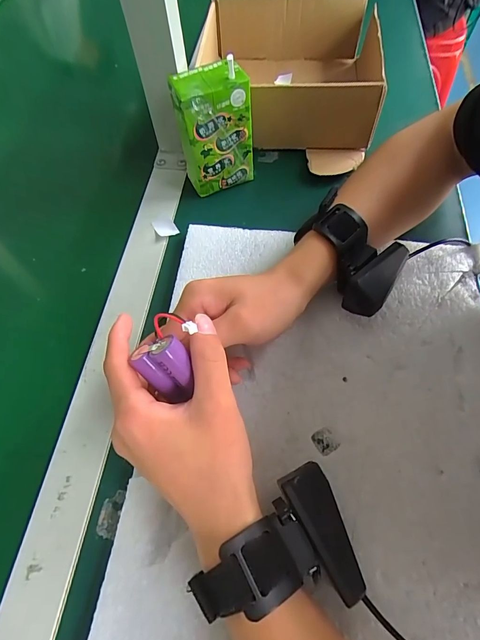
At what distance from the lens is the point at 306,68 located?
1.627 ft

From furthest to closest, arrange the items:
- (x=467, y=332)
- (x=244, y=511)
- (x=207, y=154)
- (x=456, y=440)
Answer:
1. (x=207, y=154)
2. (x=467, y=332)
3. (x=456, y=440)
4. (x=244, y=511)

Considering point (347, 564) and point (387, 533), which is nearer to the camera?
point (347, 564)

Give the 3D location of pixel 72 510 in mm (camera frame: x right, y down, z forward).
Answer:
(-118, 134, 252)

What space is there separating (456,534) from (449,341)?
138 millimetres

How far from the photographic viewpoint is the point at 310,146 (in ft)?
1.353

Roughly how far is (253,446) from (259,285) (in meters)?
0.116

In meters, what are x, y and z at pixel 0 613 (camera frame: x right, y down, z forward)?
(-0.150, 0.184, 0.225)

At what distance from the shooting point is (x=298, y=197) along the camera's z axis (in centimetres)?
40.1

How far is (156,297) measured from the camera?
0.330 metres

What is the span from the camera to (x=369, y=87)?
347 mm

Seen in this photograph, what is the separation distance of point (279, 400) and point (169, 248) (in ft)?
0.612

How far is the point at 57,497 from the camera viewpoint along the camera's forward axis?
0.842ft

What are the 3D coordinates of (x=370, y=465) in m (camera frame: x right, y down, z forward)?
(0.092, 0.103, 0.251)

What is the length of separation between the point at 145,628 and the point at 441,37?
150.8cm

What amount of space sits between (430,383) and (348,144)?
28.1 cm

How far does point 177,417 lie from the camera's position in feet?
0.643

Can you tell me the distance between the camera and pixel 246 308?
0.232 m

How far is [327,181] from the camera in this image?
15.34 inches

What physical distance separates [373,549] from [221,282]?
199 millimetres

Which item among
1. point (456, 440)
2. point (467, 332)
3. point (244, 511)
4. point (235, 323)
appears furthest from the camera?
point (467, 332)

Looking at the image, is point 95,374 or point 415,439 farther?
point 95,374

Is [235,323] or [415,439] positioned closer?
[235,323]
